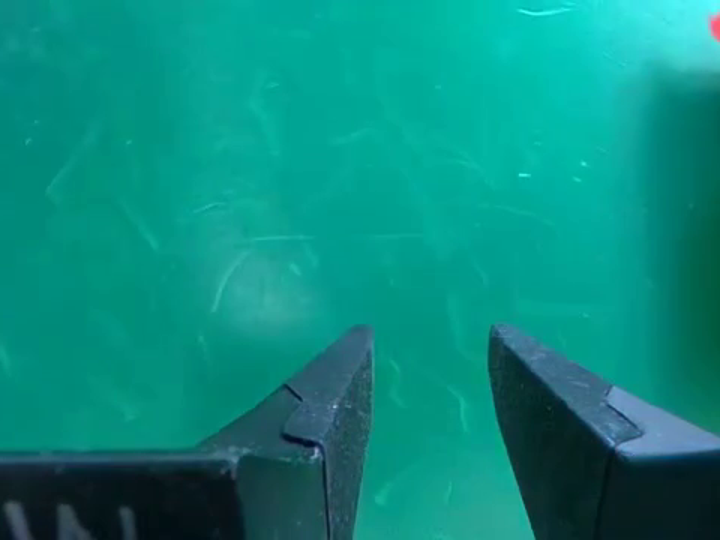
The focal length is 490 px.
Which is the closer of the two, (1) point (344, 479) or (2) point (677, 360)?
(1) point (344, 479)

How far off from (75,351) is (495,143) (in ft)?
0.486

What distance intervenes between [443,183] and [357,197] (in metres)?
0.028

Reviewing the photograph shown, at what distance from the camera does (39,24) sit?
16.7 cm

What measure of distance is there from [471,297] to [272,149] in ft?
0.262

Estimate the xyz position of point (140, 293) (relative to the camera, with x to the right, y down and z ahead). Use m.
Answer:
(-0.068, 0.007, 0.158)

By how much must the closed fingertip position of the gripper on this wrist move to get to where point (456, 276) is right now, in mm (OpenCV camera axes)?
(12, -16, 45)

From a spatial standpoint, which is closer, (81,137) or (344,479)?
(344,479)

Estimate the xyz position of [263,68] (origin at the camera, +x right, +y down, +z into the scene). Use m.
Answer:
(-0.031, -0.066, 0.163)

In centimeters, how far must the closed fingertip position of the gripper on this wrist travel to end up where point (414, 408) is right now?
4.9

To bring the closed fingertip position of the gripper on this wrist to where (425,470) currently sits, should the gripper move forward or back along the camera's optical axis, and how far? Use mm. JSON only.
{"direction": "forward", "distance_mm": 40}

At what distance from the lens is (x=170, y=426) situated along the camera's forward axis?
0.153m

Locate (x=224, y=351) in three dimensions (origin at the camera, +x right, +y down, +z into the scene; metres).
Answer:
(-0.042, 0.025, 0.155)

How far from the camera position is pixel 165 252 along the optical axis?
0.520ft

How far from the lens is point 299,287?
0.156 m

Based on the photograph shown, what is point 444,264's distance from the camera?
0.154 m

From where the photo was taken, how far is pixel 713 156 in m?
0.153

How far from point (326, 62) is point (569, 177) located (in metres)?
0.089

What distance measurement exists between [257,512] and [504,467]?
0.418 ft

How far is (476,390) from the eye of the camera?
150 millimetres

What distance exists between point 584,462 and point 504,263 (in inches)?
3.76

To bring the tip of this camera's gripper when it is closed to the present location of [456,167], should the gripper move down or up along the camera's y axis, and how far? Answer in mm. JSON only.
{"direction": "up", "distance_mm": 52}

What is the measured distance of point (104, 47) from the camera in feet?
0.543

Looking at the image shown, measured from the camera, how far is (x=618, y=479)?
0.056 metres
